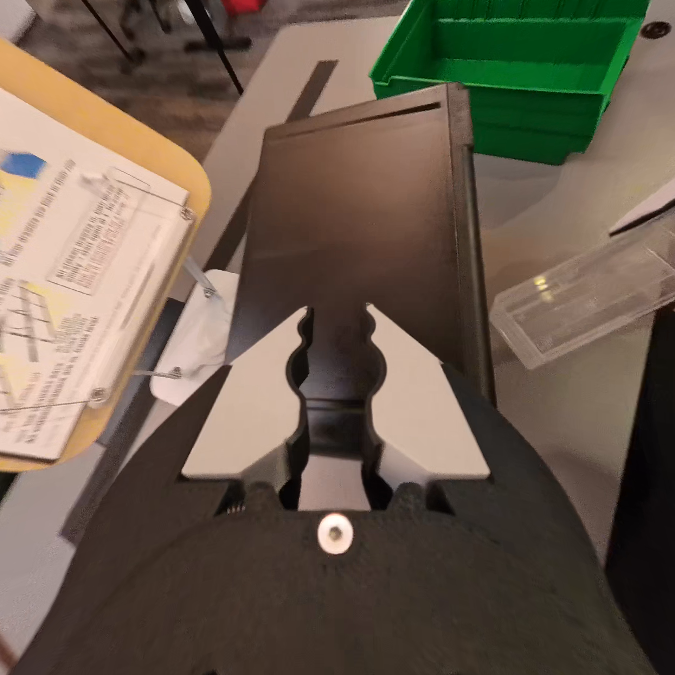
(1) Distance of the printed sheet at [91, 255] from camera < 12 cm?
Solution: nope
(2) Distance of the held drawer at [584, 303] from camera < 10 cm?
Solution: nope
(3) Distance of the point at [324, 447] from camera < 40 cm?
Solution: yep
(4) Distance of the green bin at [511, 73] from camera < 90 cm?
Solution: yep
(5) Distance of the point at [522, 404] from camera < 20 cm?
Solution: nope
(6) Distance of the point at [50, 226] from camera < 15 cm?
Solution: nope
